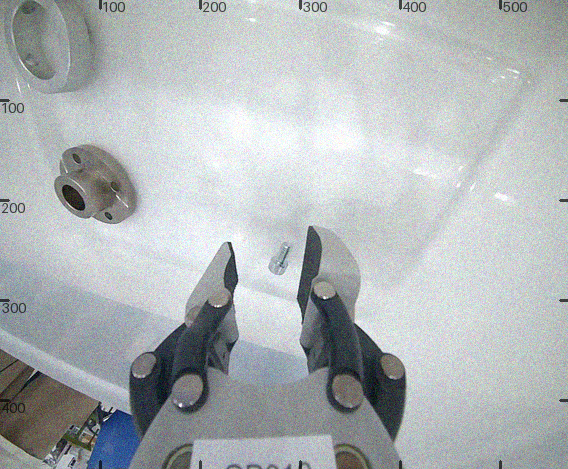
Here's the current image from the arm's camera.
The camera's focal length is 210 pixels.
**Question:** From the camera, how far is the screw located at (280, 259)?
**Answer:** 162 mm

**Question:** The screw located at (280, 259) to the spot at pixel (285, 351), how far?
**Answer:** 126 mm

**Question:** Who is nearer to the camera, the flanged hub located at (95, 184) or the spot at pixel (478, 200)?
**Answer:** the spot at pixel (478, 200)

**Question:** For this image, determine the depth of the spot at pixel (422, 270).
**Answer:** 143 mm

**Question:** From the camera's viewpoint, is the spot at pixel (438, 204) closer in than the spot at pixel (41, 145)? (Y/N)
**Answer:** Y

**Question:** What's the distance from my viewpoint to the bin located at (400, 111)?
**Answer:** 98 mm

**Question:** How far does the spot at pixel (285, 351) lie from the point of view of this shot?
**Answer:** 230 mm

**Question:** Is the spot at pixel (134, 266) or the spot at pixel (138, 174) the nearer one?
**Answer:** the spot at pixel (138, 174)

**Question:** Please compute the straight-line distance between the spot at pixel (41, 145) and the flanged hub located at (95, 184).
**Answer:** 66 mm

